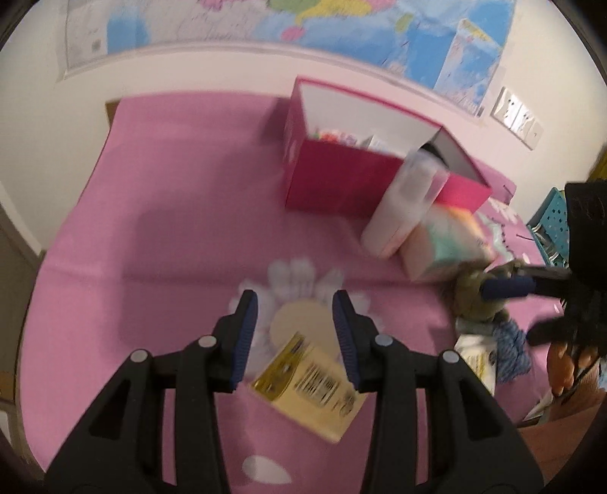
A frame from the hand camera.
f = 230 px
Q1. Give the 3D distance separating the olive-green plush toy at (476,300) and the barcode at (317,383). I need it in centimetres. Just the number.
A1. 17.9

Q2. Tell me the distance from the viewpoint to the white bottle at (401,205). I need it in centimetres. Just the number.
A2. 19.1

Q3. I want to know how far the pink flower-printed tablecloth at (170,228) is from the camera. I need it in centimetres. Just the number.
A3. 21.4

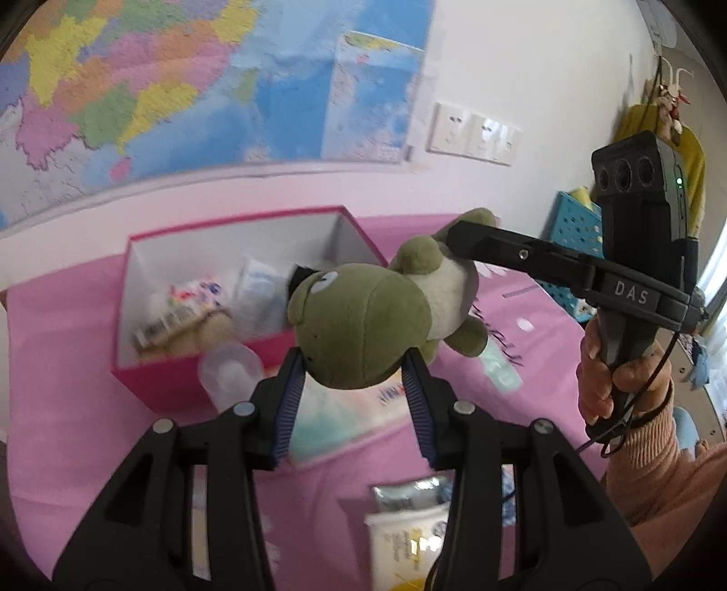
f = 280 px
Q4. Give the 3D distance separating the tissue pack at (350,418) and the blue crate at (577,227). I need it in centimetres. Just the number.
A4. 86.2

Q5. Tell me the distance from the viewpoint to the blue crate at (577,227). I need it in centimetres. Just the number.
A5. 63.8

Q6. I want to know how far the spot at (544,366) is from the camera. I need it in centimetres. Just the number.
A6. 33.6

